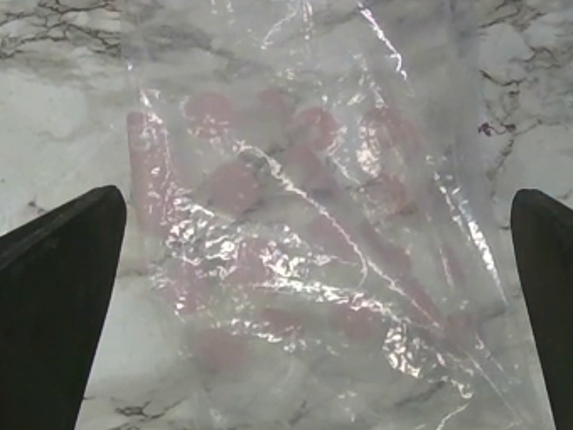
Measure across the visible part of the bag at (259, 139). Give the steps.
Physical span ≈ 21.0 cm
Edge pixels: (132, 156), (478, 112)
Span in the image = √((478 - 132)² + (156 - 112)²) = 349 px
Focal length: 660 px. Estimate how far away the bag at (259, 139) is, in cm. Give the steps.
Depth = focal length · physical span / span in the image = 660 · 21.0 / 349 = 39.7 cm
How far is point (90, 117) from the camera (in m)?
0.374
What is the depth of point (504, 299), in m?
0.394
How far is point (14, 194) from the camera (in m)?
0.359
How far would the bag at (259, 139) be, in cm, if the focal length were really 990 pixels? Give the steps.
Depth = focal length · physical span / span in the image = 990 · 21.0 / 349 = 59.6 cm
